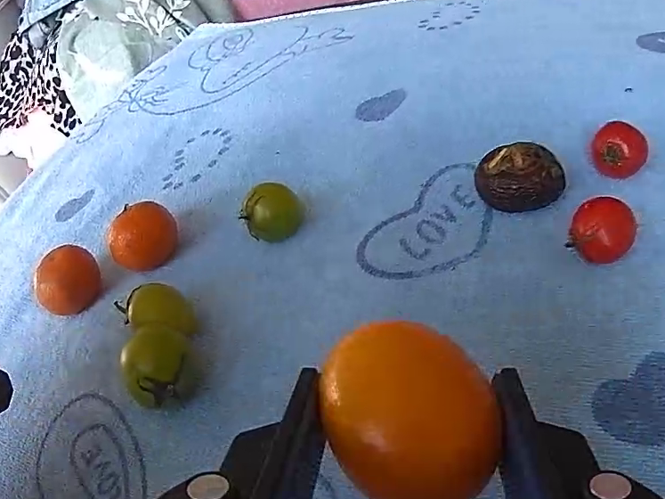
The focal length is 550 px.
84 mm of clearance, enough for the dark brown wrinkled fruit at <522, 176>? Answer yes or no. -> Yes.
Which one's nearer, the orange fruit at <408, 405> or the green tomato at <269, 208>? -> The orange fruit.
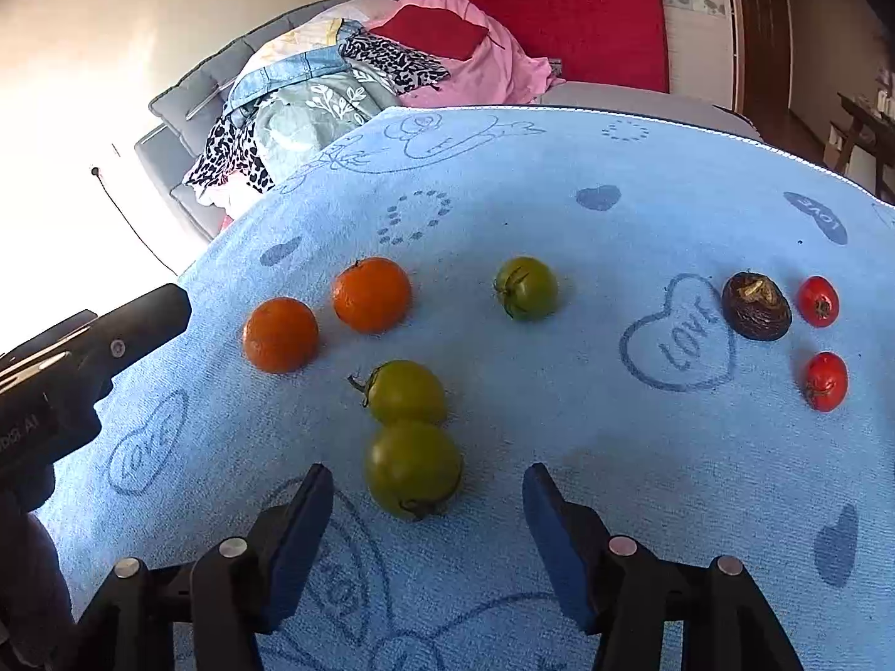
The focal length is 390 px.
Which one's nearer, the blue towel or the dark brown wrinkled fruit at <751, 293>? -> The blue towel.
